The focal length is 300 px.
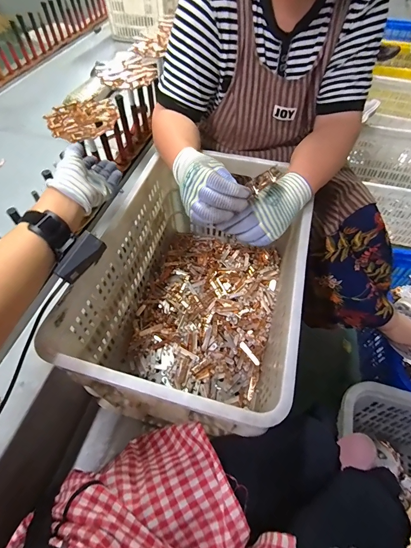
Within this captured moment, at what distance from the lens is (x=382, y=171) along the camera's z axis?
179.6 centimetres

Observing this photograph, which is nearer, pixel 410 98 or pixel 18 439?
pixel 18 439

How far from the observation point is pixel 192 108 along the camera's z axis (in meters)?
0.67

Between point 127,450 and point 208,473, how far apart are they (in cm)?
15.1

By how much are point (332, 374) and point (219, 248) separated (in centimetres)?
89.9

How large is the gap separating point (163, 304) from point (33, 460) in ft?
1.22

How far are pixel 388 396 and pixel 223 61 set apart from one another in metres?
0.94

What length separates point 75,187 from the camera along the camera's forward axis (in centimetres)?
41.8

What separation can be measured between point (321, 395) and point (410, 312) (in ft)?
2.07

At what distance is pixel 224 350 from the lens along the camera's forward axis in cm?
66.9

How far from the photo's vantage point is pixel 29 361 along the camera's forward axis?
50.5cm

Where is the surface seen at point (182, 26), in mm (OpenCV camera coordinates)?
(-45, -482, 581)

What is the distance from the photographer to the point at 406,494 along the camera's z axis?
943 millimetres

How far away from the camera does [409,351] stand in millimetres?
877

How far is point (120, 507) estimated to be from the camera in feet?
1.33

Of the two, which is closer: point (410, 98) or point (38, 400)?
point (38, 400)

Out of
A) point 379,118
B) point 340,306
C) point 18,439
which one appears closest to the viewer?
point 18,439

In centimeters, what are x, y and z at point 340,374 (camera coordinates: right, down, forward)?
(57.7, 42.6, 130.7)

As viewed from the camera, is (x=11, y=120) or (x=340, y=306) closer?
(x=340, y=306)

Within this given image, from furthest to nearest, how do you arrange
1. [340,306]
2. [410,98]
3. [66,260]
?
[410,98] > [340,306] > [66,260]

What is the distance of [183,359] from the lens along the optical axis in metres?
0.65

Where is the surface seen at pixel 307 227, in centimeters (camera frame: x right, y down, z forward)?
(18.2, -8.3, 54.0)

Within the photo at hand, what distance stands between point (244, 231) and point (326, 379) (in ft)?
3.63
